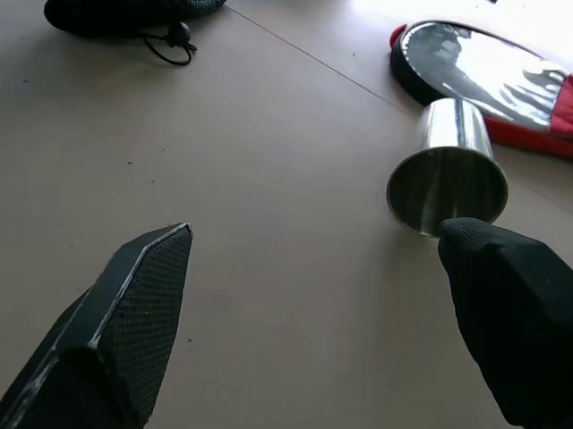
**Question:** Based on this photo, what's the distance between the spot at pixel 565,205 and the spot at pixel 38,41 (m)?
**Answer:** 0.408

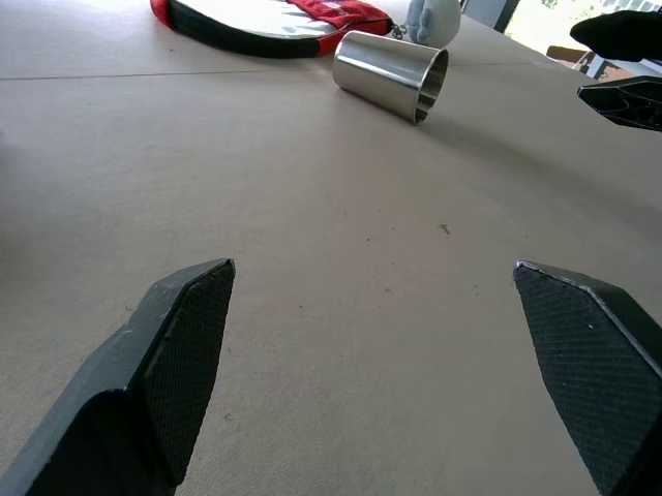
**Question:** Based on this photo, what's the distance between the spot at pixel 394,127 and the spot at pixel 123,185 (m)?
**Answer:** 0.202

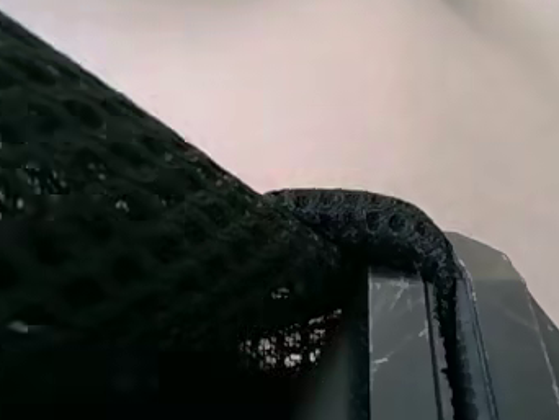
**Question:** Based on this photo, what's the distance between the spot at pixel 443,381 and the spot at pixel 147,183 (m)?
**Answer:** 0.034

